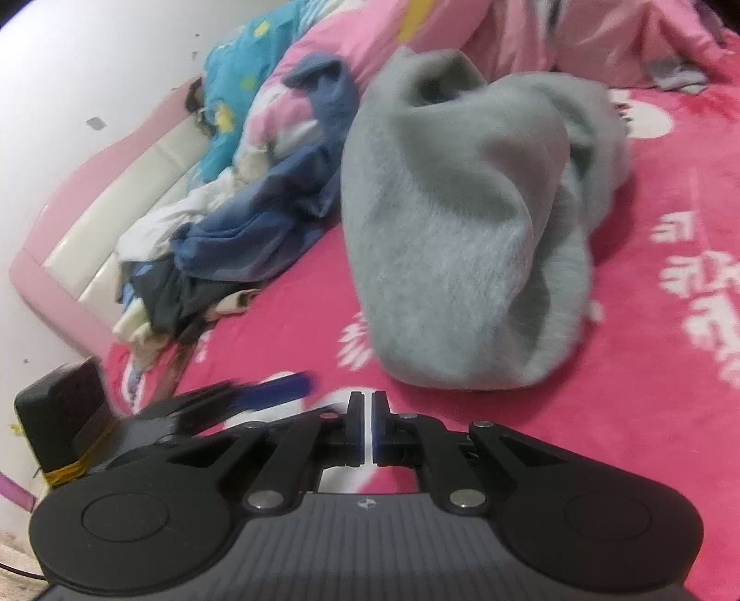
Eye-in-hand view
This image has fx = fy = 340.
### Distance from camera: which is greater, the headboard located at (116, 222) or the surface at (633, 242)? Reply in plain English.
Between the headboard located at (116, 222) and the surface at (633, 242), the more distant from the lens is the headboard located at (116, 222).

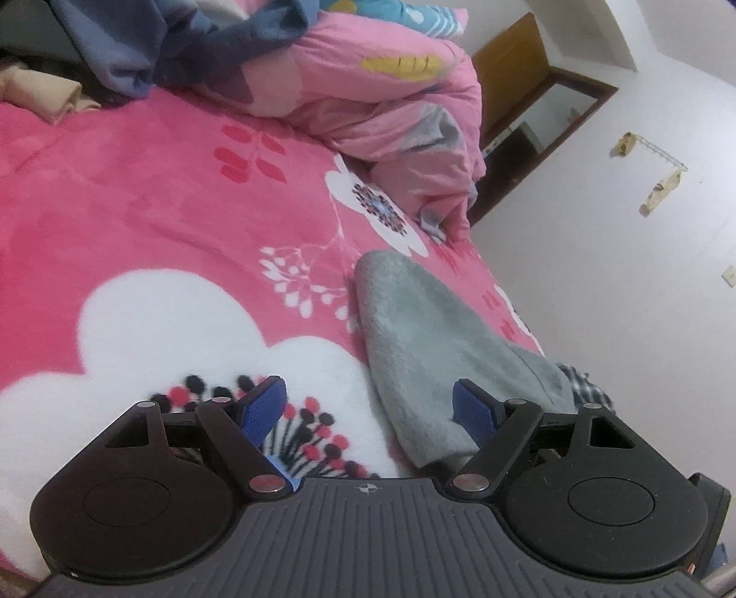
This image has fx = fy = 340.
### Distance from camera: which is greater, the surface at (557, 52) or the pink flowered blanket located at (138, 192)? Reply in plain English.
Between the surface at (557, 52) and the pink flowered blanket located at (138, 192), the more distant from the lens is the surface at (557, 52).

